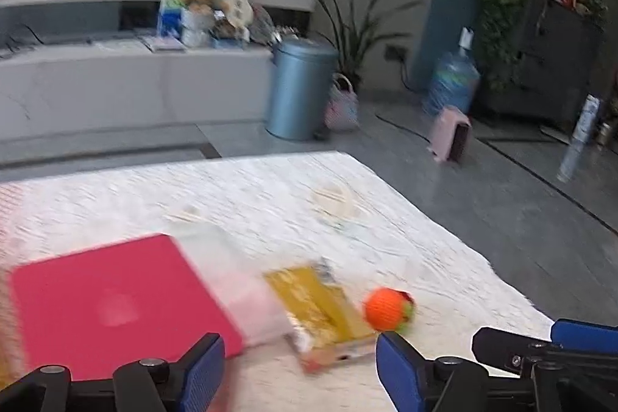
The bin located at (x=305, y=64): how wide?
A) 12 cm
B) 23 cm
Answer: B) 23 cm
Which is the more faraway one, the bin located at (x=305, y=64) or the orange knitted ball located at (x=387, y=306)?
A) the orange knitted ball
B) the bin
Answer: B) the bin
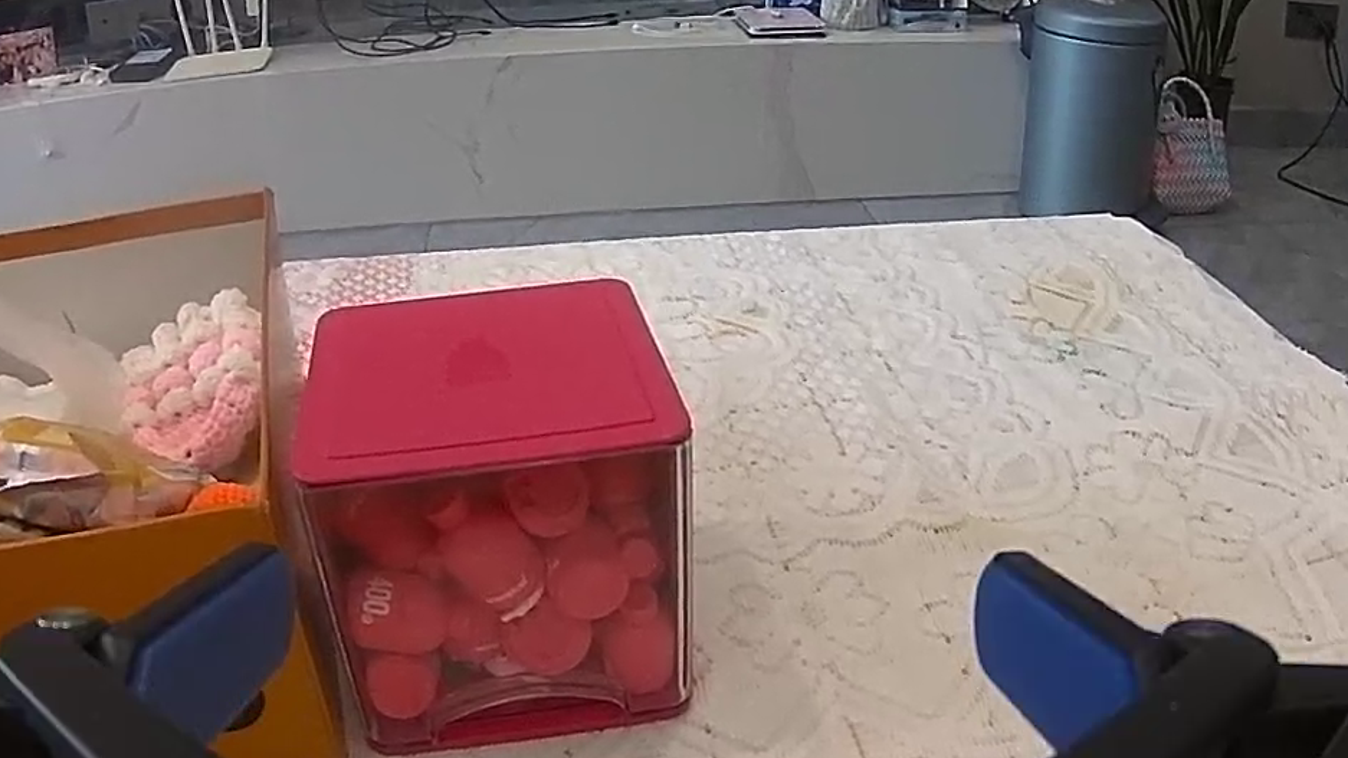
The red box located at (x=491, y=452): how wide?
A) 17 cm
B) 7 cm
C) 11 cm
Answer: C) 11 cm
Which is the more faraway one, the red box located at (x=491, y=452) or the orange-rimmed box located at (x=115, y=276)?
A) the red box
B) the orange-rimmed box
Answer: B) the orange-rimmed box
